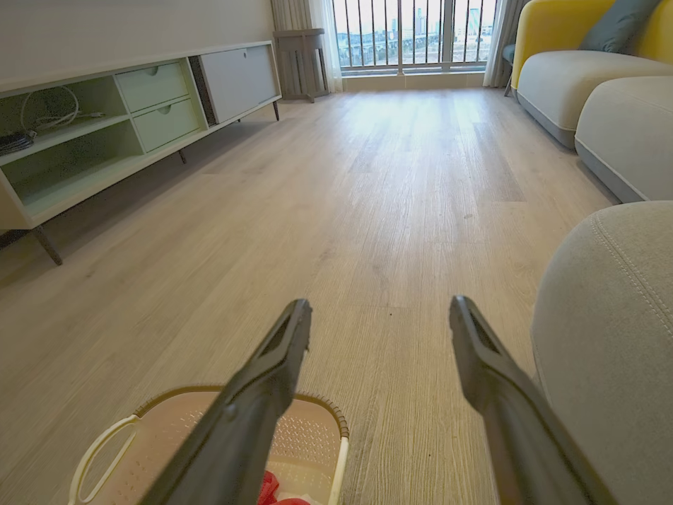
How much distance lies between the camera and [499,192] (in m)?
1.305

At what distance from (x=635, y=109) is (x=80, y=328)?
5.570 feet

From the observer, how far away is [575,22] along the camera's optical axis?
7.283 feet

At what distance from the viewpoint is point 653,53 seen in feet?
5.502

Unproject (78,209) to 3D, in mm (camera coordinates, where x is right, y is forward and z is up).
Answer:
(-1124, 1652, 187)

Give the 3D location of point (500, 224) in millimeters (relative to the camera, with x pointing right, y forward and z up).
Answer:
(537, 1099, 90)

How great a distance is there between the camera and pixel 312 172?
1.704 metres

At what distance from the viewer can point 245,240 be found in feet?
3.987

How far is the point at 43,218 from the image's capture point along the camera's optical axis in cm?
113.7

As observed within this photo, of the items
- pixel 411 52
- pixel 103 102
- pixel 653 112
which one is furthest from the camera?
pixel 411 52

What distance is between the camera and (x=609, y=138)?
1123 millimetres

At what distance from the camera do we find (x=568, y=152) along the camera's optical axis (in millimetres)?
1584

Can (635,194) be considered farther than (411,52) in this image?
No

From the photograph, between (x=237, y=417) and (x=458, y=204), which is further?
(x=458, y=204)

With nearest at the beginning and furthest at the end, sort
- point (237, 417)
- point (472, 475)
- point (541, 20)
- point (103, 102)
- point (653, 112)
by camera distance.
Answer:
point (237, 417)
point (472, 475)
point (653, 112)
point (103, 102)
point (541, 20)

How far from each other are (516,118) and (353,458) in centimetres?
237.3

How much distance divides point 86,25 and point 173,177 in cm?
72.8

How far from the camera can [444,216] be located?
118.9 cm

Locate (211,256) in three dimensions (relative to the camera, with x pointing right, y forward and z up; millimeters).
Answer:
(-392, 1160, -14)

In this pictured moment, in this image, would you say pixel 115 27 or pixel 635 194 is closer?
pixel 635 194

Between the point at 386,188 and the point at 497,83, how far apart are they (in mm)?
2700

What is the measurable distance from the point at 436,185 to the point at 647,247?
1130mm

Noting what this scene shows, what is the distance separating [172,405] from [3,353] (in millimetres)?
689
